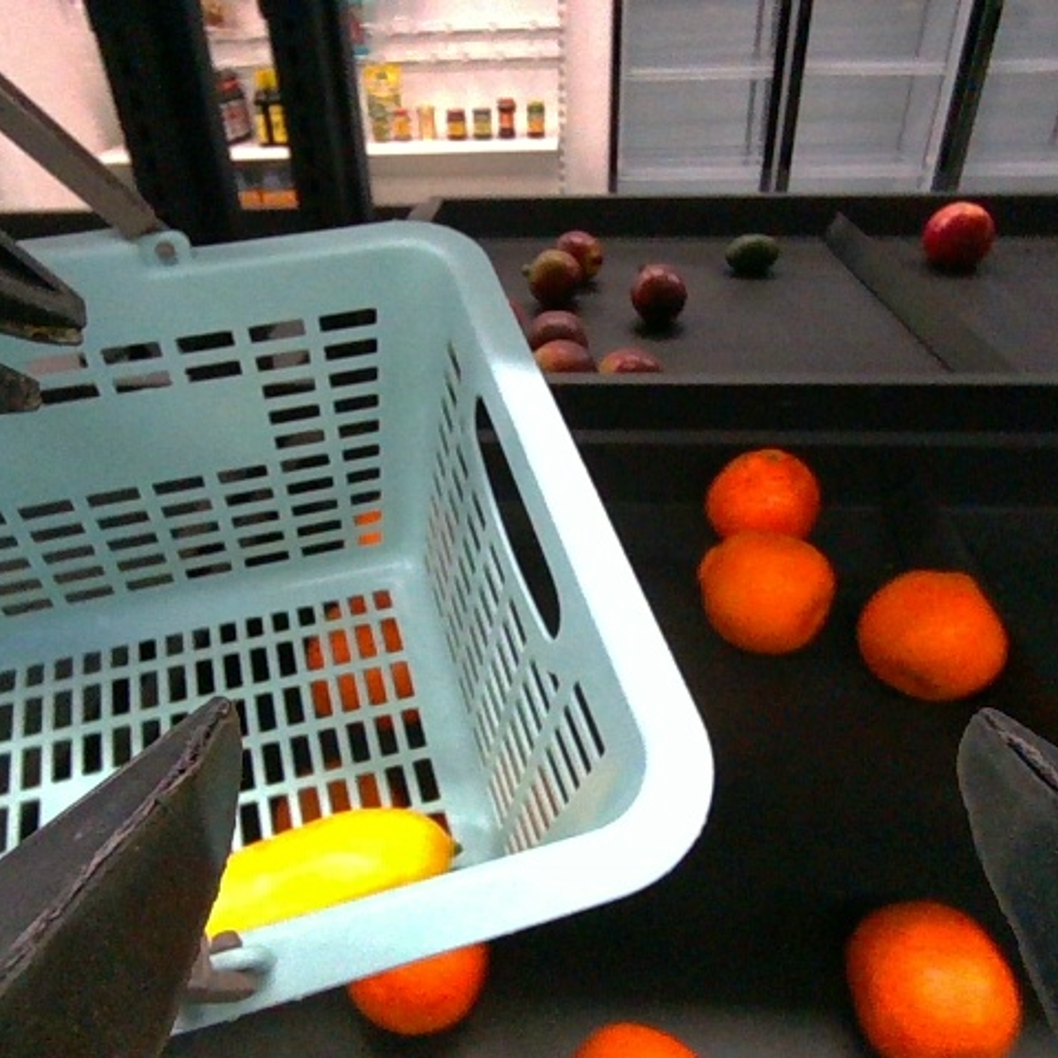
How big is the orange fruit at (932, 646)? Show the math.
Actual span ~ 9.1 cm
Edge pixels: (932, 571), (932, 699)
Apparent span = 699 - 571 = 128 px
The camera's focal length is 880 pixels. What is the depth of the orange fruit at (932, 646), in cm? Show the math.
Depth = focal length * actual span / apparent span = 880 * 9.1 / 128 = 62.6 cm
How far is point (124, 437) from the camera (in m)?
0.385
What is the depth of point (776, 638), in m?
0.613
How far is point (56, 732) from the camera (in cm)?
41.3
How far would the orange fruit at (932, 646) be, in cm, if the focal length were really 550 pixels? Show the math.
Depth = focal length * actual span / apparent span = 550 * 9.1 / 128 = 39.1 cm
